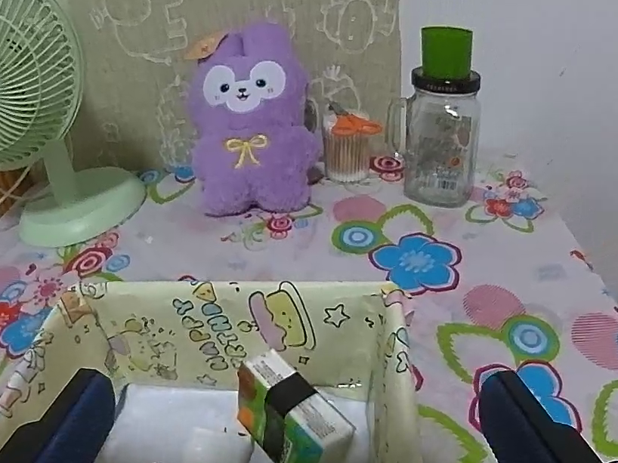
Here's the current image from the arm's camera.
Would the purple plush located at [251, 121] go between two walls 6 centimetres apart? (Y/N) N
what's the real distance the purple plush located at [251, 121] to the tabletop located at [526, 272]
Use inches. Best guess: 12.1 inches.
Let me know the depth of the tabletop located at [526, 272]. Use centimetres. I'd estimate 38.1 centimetres.
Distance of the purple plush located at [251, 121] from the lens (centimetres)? 46.6 centimetres from the camera.
